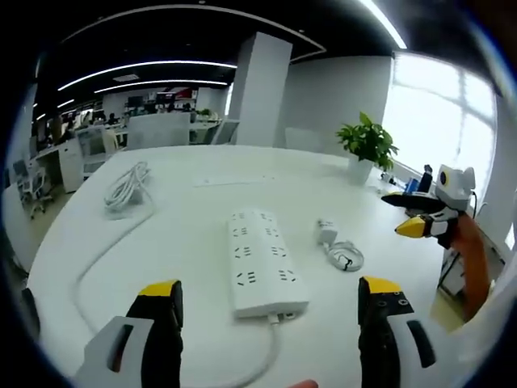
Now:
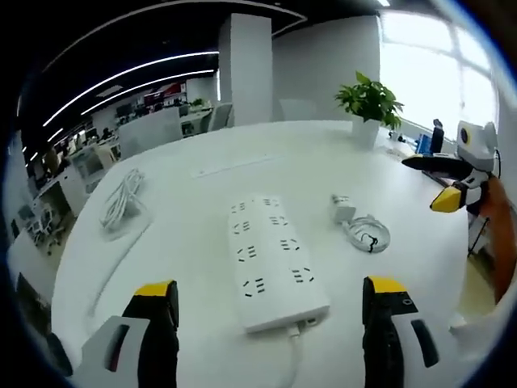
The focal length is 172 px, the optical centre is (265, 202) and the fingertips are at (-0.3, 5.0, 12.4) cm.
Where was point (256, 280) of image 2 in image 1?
[248, 273]
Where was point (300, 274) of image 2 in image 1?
[285, 274]
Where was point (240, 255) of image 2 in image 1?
[236, 253]
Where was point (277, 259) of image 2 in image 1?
[267, 260]
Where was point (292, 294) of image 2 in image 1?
[278, 288]
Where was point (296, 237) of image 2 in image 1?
[284, 246]
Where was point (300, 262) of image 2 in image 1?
[285, 265]
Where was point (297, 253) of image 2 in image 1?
[284, 259]
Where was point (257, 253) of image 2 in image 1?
[251, 253]
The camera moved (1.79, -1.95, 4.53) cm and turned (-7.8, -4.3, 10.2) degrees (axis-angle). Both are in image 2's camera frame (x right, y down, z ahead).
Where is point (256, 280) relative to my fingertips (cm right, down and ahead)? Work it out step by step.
Same point in image 1: (248, 273)
Lens distortion: small
Corrected for the turn = (248, 273) rotated by (7.8, 4.3, -10.2) degrees = (272, 248)
Shift in y = 248 - 280 = -32 px
Pixels from centre = 248 - 202 = 46 px
Depth = (focal length × move down - pixels from centre × move ahead) / shift = (172 × (-1.95) - 46 × 4.53) / (-32) = (-335.4 - 208.38) / (-32) = -543.78 / (-32) = 17.0 cm
Right of the camera ≈ -1.0 cm
Down from the camera ≈ 8.4 cm
Offset = (right, down, depth) - fingertips = (-1.0, 8.4, 17.0) - (-0.3, 5.0, 12.4) = (-0.7, 3.4, 4.6) cm
Between the fingers? no
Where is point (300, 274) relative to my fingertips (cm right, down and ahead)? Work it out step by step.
Same point in image 1: (285, 274)
Lens distortion: small
Corrected for the turn = (285, 274) rotated by (7.8, 4.3, -10.2) degrees = (307, 243)
Shift in y = 243 - 274 = -31 px
Pixels from centre = 243 - 202 = 41 px
Depth = (focal length × move down - pixels from centre × move ahead) / shift = (172 × (-1.95) - 41 × 4.53) / (-31) = (-335.4 - 185.73) / (-31) = -521.13 / (-31) = 16.8 cm
Right of the camera ≈ 3.7 cm
Down from the camera ≈ 7.7 cm
Offset = (right, down, depth) - fingertips = (3.7, 7.7, 16.8) - (-0.3, 5.0, 12.4) = (4.0, 2.7, 4.4) cm
Between the fingers? no
